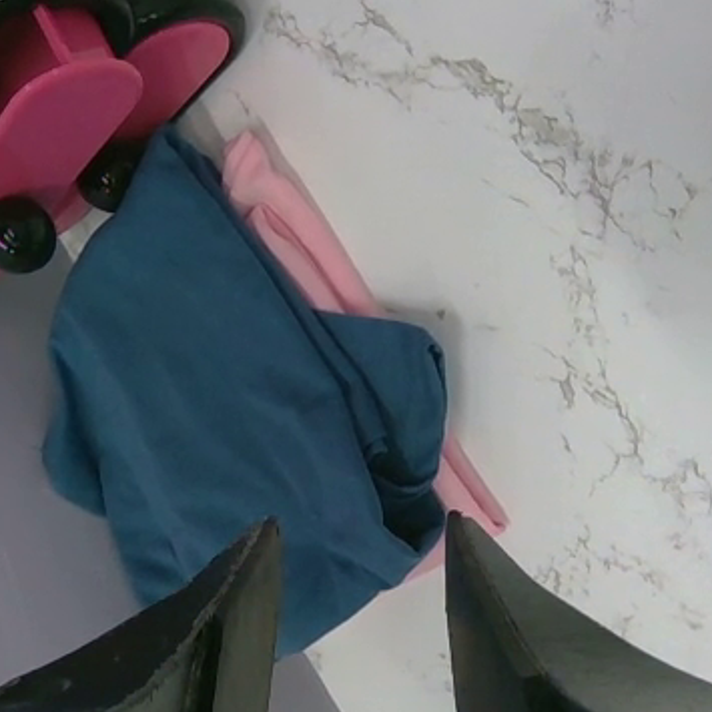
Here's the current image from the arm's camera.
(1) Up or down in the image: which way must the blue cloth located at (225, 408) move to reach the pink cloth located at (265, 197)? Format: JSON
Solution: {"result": "up"}
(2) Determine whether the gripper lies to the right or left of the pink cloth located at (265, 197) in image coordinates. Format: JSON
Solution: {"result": "right"}
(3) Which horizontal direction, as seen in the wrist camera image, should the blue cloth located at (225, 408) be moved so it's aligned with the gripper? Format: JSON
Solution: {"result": "right"}
